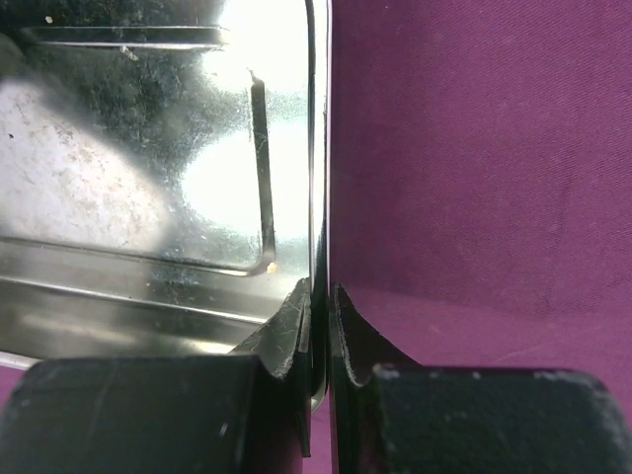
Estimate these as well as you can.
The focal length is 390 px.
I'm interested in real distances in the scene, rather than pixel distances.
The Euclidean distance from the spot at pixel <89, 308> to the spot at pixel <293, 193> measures 123 mm.
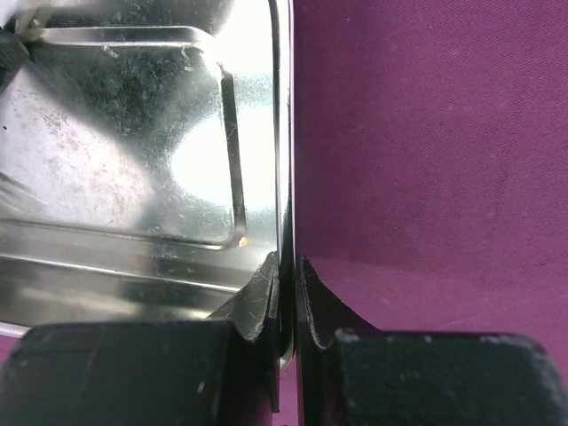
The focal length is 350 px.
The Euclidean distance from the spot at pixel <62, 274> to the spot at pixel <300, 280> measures 148 mm.
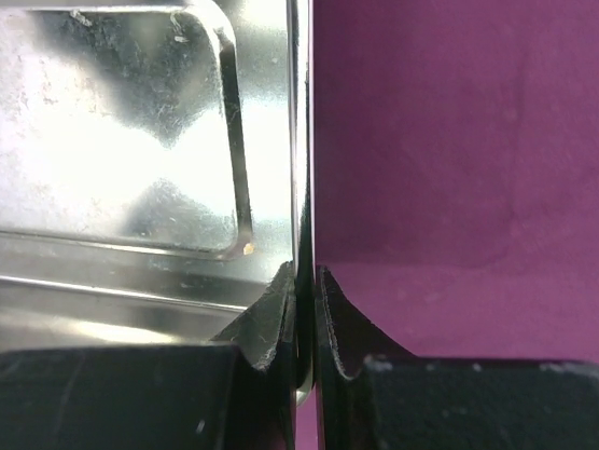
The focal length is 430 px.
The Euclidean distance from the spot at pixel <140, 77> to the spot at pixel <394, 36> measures 81 mm.
